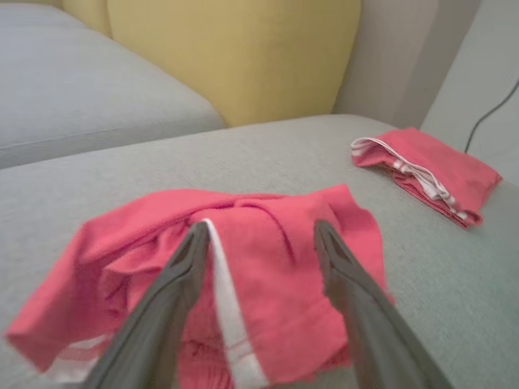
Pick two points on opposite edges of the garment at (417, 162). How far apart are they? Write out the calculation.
Actual size: about 16.6 cm
Endpoints: (373, 137), (484, 201)
Apparent size = sqrt((484 - 373)^2 + (201 - 137)^2) = 128 px
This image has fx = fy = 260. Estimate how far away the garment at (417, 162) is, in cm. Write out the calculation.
Distance = focal length * actual size / apparent size = 260 * 16.6 / 128 = 33.7 cm
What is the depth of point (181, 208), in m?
0.129
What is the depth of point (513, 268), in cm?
26.9
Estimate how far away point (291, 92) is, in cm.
61.6
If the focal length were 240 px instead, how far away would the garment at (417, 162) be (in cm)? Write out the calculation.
Distance = focal length * actual size / apparent size = 240 * 16.6 / 128 = 31.1 cm
